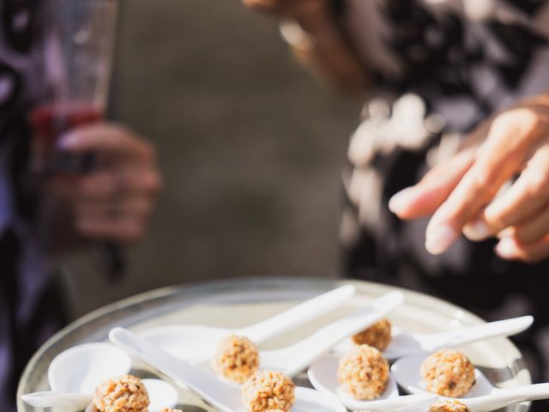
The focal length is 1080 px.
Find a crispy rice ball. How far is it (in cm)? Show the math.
Pixel: (448, 373)
Endpoints: (421, 366), (474, 381)
Size in pixels = sqrt((474 - 421)**2 + (381 - 366)**2) = 55 px
Physical size ~ 2.9 cm
Distance from the camera = focal length * physical size / size in pixels = 1080 * 2.9 / 55 = 56.9 cm
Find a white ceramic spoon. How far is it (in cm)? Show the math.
Pixel: (256, 333)
Endpoints: (142, 336), (353, 293)
Size in pixels = sqrt((353 - 142)**2 + (336 - 293)**2) = 215 px
Physical size ~ 12.5 cm
Distance from the camera = focal length * physical size / size in pixels = 1080 * 12.5 / 215 = 62.8 cm
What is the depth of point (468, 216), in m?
0.599
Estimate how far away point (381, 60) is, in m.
0.908
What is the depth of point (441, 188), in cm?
61.7
